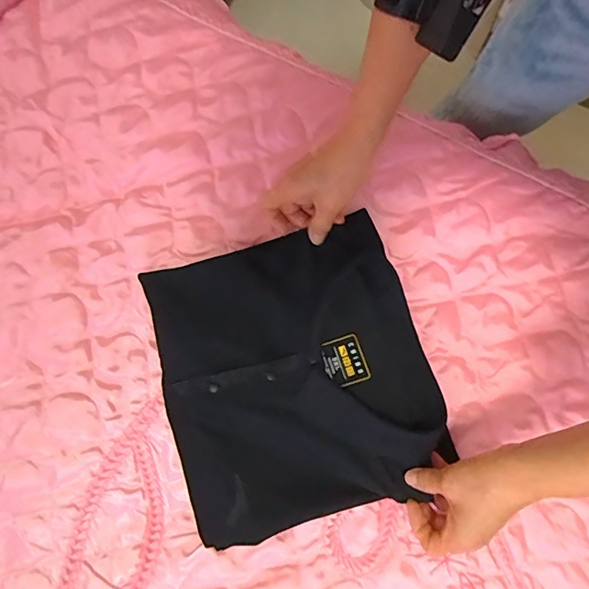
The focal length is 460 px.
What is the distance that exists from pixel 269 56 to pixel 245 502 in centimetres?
50.1

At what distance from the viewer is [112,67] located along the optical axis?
56.0 cm

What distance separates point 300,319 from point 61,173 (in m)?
0.336

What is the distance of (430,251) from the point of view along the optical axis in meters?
0.504

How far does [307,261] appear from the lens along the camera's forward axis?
0.480 metres

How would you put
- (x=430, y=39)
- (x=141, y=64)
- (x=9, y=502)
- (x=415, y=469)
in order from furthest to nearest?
1. (x=141, y=64)
2. (x=9, y=502)
3. (x=415, y=469)
4. (x=430, y=39)

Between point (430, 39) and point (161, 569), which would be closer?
point (430, 39)

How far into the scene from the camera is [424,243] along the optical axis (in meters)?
0.504

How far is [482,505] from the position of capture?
358 millimetres

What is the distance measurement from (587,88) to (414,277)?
314 millimetres

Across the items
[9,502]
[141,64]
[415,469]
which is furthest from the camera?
[141,64]

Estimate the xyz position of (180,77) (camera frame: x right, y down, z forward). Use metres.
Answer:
(-0.137, -0.261, 0.556)

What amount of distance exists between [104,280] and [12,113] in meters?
0.238

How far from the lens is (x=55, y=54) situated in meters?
0.570

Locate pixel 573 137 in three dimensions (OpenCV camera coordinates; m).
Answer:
(0.670, -0.377, 1.111)

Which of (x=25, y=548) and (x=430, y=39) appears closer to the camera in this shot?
(x=430, y=39)

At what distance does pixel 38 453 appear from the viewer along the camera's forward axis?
0.468m

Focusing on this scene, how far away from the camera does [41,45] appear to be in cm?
57.4

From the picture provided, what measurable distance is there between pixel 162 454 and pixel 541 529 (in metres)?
0.374

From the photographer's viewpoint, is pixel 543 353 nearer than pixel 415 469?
No

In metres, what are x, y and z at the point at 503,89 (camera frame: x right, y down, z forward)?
(0.265, -0.260, 0.587)

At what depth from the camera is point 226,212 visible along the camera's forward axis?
51.8cm

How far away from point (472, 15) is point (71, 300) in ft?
1.507
